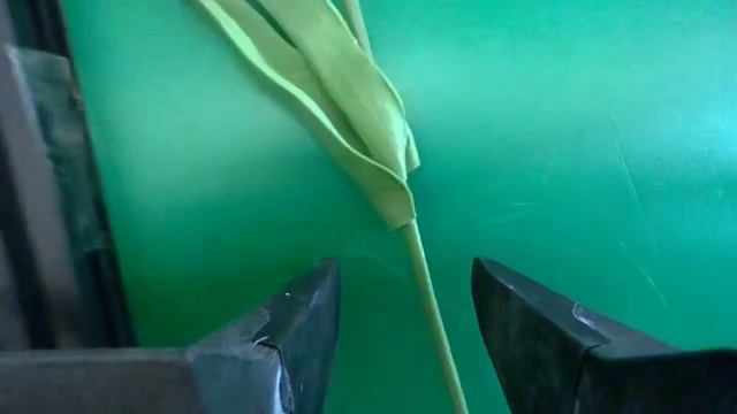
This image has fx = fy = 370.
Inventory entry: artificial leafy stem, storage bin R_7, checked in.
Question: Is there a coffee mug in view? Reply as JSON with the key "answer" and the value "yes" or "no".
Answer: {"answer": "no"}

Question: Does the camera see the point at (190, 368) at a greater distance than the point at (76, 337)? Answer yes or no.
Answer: No

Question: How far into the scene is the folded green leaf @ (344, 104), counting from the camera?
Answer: 10.7 cm

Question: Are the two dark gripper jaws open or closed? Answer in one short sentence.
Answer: The gripper jaws are open, with a gap between them.

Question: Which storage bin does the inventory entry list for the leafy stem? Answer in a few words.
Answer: Storage bin R_7

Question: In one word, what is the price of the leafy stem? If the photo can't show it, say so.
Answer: Unknown

